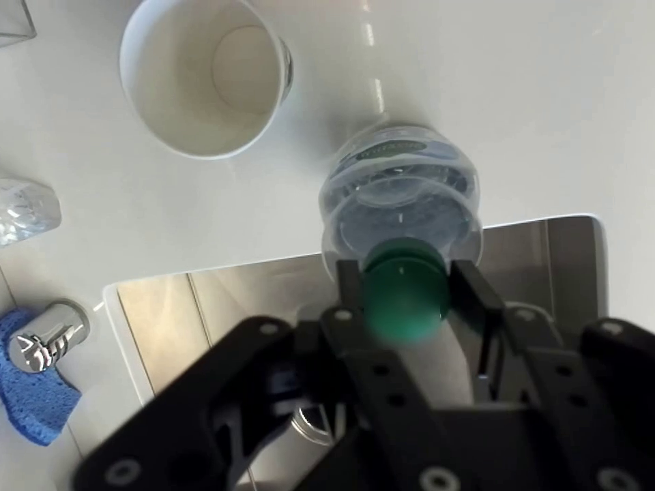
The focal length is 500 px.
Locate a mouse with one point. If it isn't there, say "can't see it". can't see it
